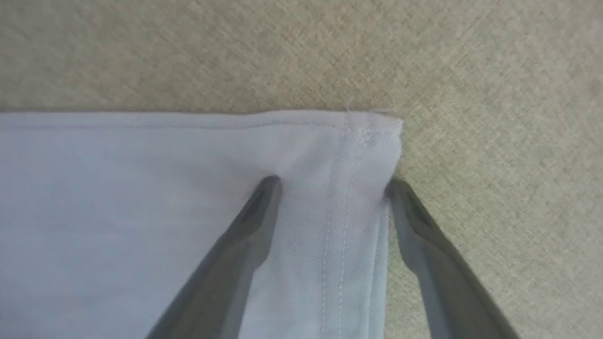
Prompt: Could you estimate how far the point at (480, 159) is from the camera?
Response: 93 millimeters

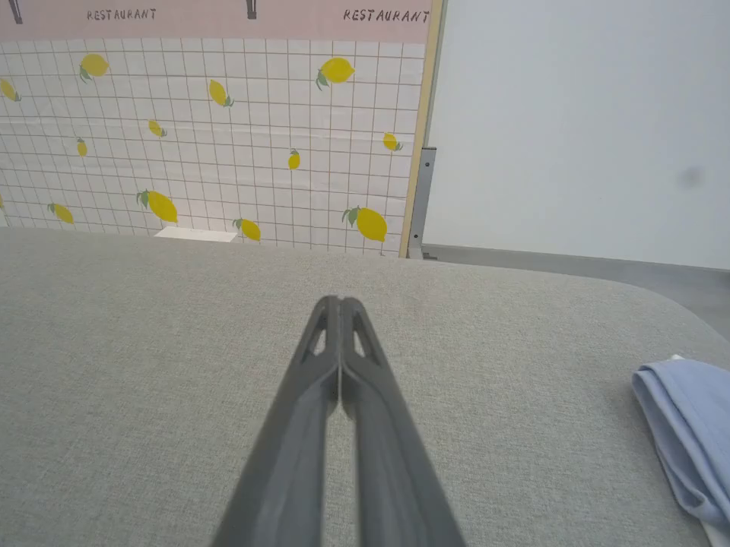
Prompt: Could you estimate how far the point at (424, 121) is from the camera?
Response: 867 millimeters

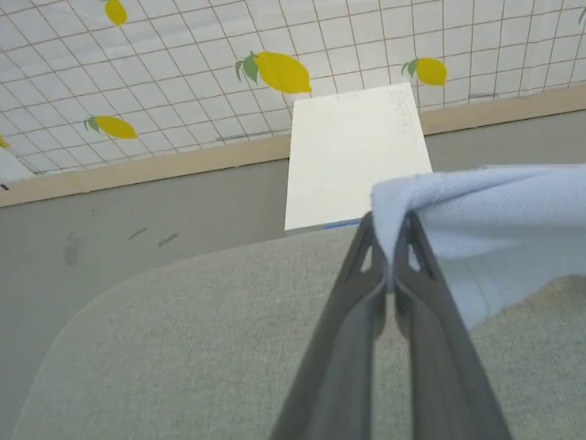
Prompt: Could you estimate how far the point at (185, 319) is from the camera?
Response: 257 millimeters

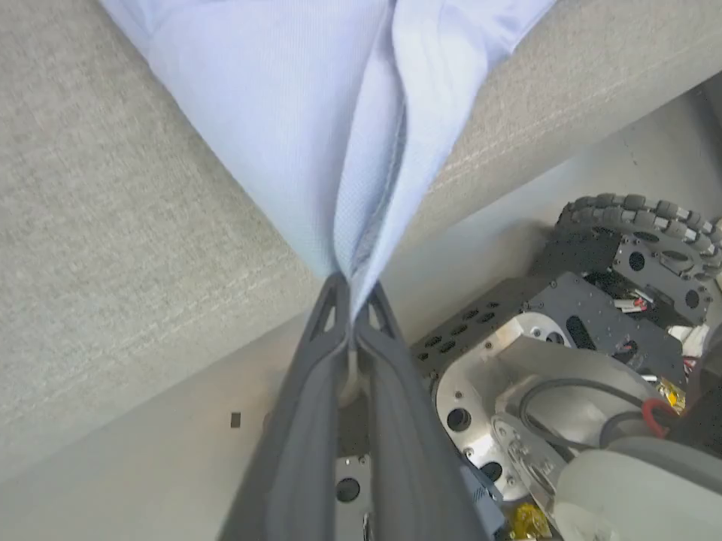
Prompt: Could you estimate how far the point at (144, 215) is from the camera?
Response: 148 millimeters

